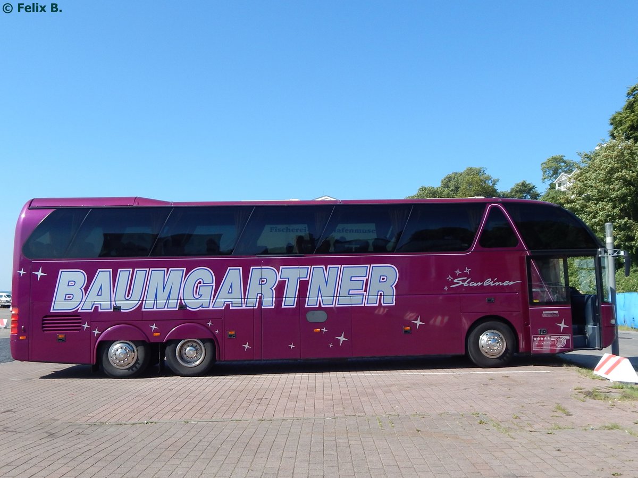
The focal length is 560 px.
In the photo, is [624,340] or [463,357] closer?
[463,357]

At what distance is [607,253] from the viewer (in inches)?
462

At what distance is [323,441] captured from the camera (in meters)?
6.54

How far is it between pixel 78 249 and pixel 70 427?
4.91m

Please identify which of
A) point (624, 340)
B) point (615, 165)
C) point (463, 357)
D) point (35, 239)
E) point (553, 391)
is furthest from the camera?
point (615, 165)

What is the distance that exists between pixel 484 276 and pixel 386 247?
7.14ft

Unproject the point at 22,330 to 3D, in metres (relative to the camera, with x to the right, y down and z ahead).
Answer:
(-6.06, 1.88, 11.50)

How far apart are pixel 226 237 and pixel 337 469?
274 inches

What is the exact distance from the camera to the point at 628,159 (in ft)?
115

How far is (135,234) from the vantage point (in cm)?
1175

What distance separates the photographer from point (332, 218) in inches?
471

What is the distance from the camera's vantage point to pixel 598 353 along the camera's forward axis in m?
16.2

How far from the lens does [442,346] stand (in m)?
12.0

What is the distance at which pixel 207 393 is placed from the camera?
32.4 ft

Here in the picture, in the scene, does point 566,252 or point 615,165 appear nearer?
point 566,252

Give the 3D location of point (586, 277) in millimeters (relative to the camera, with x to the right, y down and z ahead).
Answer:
(5903, 844, 12398)

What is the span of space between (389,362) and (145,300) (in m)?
5.87

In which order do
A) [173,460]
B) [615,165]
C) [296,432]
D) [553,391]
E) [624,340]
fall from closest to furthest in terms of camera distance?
[173,460] < [296,432] < [553,391] < [624,340] < [615,165]

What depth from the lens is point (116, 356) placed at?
11.7 meters

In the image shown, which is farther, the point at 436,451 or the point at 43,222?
the point at 43,222

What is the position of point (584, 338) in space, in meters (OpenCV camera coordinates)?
(5.79, 2.18, 12.25)

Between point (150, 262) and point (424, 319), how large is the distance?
587cm

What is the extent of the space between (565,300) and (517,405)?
4.66 meters
